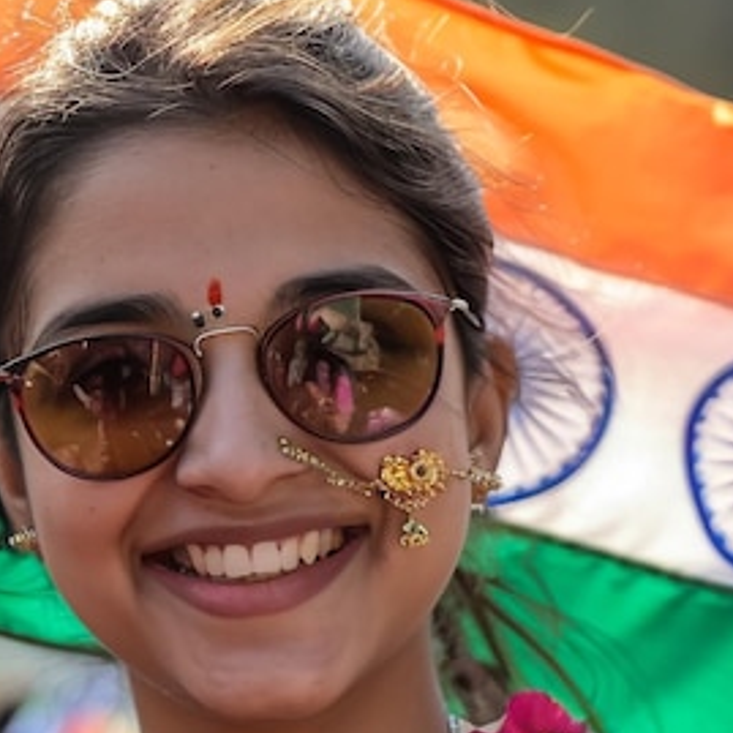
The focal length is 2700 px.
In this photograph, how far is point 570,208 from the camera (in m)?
3.81

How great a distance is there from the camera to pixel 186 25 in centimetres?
257

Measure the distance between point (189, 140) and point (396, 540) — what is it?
1.36 ft

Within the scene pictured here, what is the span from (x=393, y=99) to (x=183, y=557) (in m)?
0.50

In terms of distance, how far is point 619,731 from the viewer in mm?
3607

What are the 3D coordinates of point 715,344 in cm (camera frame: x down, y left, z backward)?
(-3, -49, -384)

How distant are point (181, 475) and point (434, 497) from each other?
0.22 m

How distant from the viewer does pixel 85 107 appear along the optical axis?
2521 mm

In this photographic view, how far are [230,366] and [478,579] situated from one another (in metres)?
0.84

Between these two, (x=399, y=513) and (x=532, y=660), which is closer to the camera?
(x=399, y=513)

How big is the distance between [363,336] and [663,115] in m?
1.62

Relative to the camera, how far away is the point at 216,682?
2303 millimetres

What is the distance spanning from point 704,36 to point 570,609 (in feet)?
54.0

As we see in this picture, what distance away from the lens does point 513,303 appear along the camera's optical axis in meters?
3.33

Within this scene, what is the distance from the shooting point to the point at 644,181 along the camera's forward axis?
3.87 metres

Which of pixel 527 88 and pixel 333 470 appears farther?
pixel 527 88

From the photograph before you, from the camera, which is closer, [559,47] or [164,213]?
[164,213]

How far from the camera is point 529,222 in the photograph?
365 cm

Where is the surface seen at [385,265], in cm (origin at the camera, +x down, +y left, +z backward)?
(-9, -2, -242)

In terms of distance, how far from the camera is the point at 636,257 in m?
3.84

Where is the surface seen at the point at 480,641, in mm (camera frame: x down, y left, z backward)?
(328, -136, -3222)
